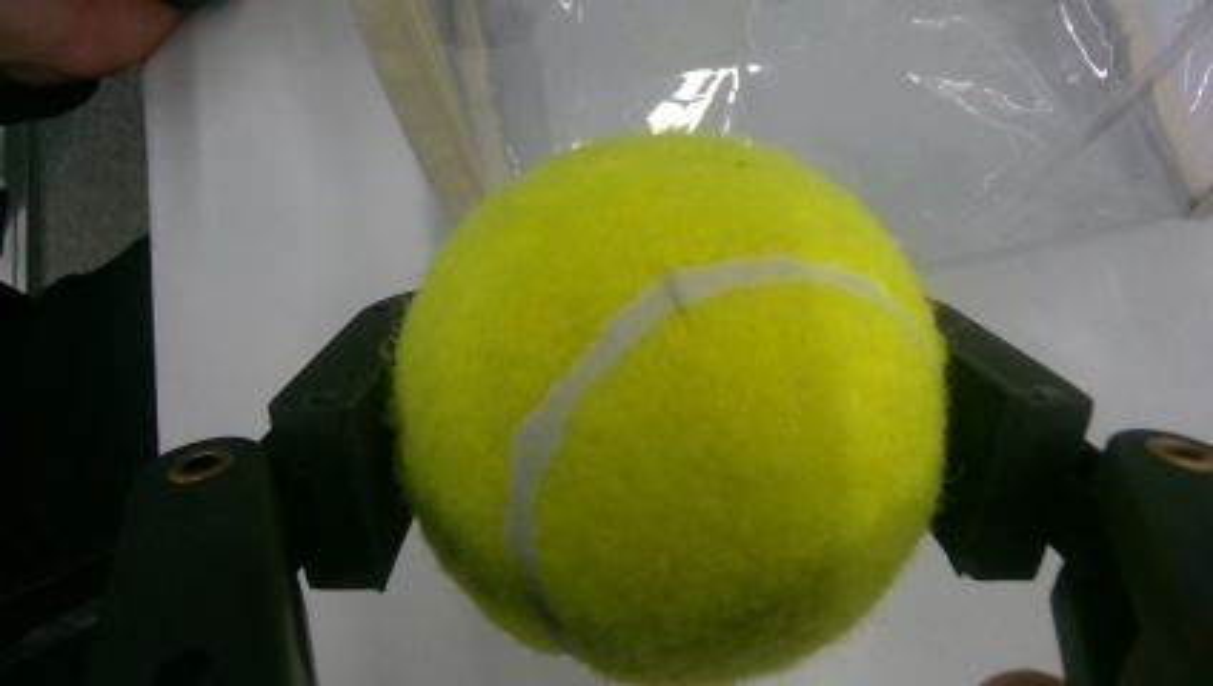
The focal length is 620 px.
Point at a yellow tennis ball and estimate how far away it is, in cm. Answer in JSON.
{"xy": [670, 350], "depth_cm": 5.9}
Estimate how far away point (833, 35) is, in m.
0.251
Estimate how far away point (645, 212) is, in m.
0.065
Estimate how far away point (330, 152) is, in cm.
26.3
